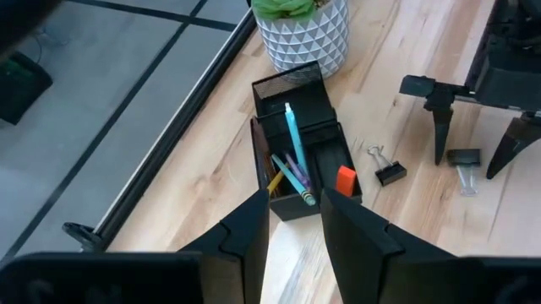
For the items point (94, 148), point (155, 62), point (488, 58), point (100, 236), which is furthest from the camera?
point (155, 62)

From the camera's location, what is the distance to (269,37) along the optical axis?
1.258 feet

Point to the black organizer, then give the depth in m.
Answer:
[336,150], 0.376 m

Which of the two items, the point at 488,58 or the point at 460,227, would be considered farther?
the point at 460,227

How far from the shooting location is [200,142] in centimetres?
45.8

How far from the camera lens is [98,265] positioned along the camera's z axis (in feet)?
0.112

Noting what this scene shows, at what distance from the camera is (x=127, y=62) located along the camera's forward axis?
2.115 metres

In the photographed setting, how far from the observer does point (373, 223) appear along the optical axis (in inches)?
2.92

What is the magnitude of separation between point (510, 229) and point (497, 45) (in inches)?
7.58

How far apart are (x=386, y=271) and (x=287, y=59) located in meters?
0.382

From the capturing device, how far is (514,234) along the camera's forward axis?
0.289m

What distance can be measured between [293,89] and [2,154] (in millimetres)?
2597

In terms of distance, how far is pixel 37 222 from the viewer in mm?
1658

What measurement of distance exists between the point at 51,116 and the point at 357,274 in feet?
8.734

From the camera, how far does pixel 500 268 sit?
0.035 m

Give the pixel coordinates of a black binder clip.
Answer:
[464,158]

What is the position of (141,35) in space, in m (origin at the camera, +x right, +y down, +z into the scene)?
(-1.069, -0.968, 2.214)

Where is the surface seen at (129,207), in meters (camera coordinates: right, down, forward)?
(-0.226, 0.084, 0.430)
